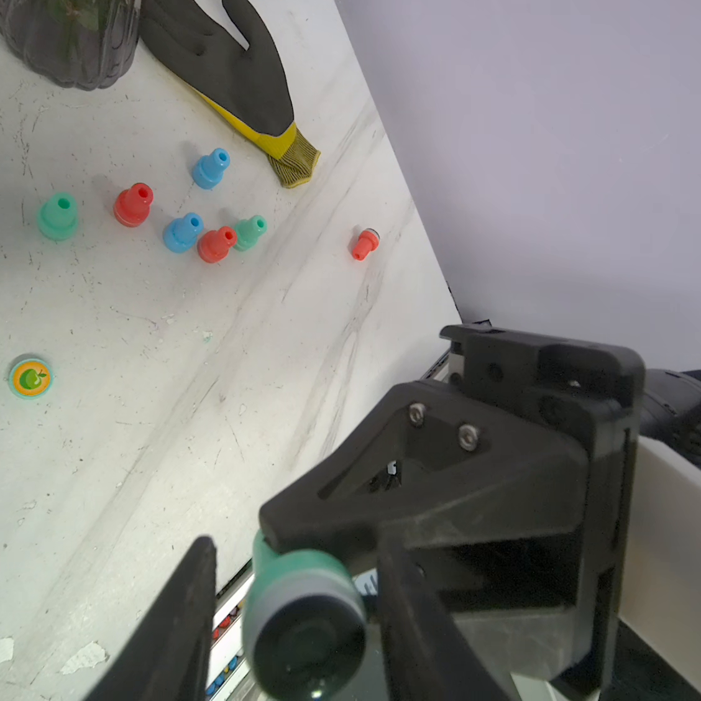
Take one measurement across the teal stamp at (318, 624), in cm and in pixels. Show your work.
Physical size: about 2.5 cm
Edges: (243, 612), (365, 632)
Size in the image = sqrt((365 - 243)^2 + (632 - 612)^2) = 124 px
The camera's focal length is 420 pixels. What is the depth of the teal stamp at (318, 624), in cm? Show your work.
Distance = focal length * physical size / size in the image = 420 * 2.5 / 124 = 8.5 cm
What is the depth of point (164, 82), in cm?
40.3
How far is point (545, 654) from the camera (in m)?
0.115
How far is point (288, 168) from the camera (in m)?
0.471
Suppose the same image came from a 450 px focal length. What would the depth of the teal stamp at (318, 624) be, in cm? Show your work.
Distance = focal length * physical size / size in the image = 450 * 2.5 / 124 = 9.1 cm
